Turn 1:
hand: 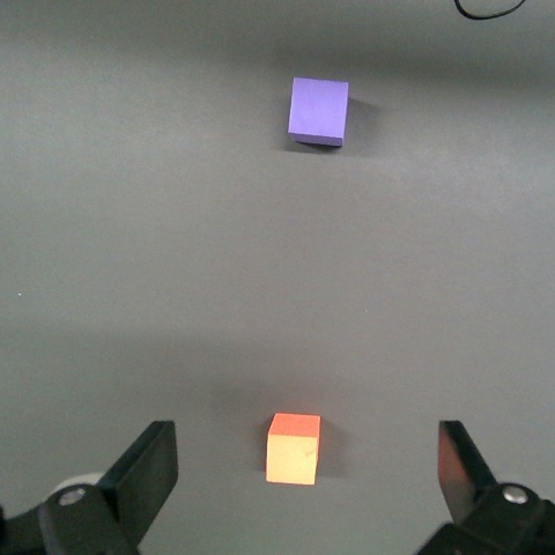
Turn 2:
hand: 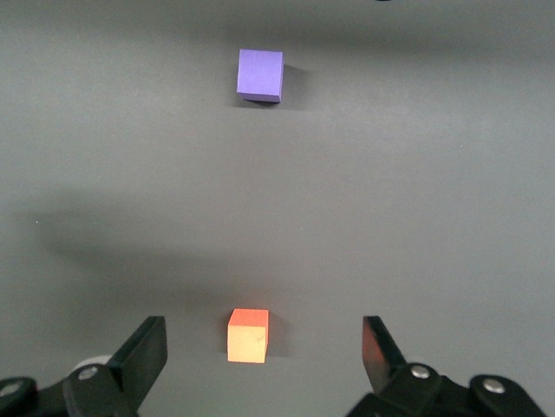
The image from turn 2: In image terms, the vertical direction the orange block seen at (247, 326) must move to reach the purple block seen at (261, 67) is up.
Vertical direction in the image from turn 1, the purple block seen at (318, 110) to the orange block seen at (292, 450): down.
